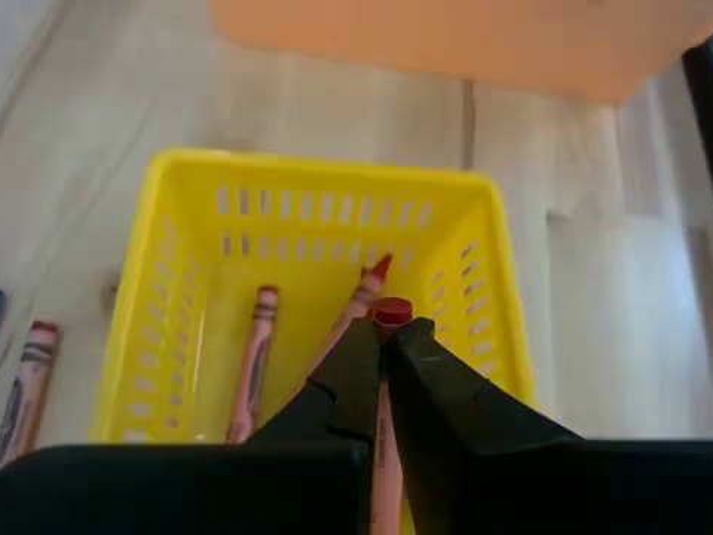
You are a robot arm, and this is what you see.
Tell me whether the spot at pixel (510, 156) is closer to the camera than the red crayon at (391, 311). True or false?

False.

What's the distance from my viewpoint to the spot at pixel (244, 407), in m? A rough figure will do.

Close to 0.16 metres.

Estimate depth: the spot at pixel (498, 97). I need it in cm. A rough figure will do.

Maybe 26 centimetres.

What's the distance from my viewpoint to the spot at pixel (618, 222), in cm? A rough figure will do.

The camera is 24 centimetres from the spot at pixel (618, 222).

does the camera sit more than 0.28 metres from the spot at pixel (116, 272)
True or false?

False.

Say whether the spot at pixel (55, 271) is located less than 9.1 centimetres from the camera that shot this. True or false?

False.

